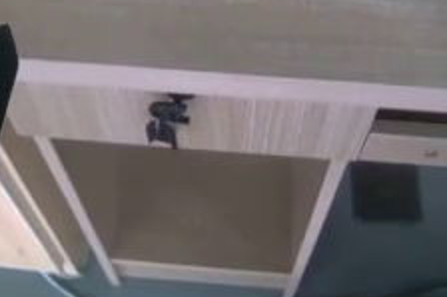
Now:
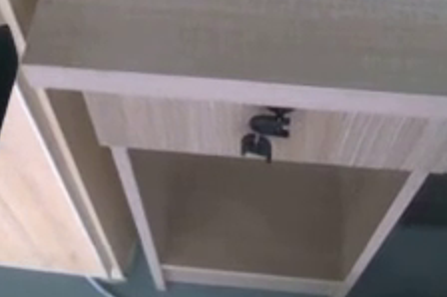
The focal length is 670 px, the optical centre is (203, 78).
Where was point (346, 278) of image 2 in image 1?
[292, 270]
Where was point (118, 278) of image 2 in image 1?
[72, 273]
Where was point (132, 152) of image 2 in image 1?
[56, 143]
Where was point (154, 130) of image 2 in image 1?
[66, 119]
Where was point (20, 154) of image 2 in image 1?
out of view
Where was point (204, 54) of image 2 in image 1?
[97, 41]
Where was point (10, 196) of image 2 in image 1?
out of view
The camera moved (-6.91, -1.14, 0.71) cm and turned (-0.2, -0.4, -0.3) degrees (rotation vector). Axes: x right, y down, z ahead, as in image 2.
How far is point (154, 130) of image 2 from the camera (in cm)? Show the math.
Same point in image 1: (66, 119)
Lens distortion: small
Without the rotation = (66, 119) rotated by (0.2, 0.4, 0.3) degrees = (71, 116)
Parallax in x = 71 − 154 = -83 px
Pixels from centre = 71 − 203 = -132 px
Depth = (focal length × move right − pixels from centre × move ahead) / parallax = (670 × (-6.91) − (-132) × 0.71) / (-83) = (-4629.7 − (-93.72)) / (-83) = -4535.98 / (-83) = 54.7 cm
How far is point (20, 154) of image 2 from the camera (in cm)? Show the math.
Same point in image 1: out of view, so can't triangulate
Estimated depth ≈ 64.5 cm
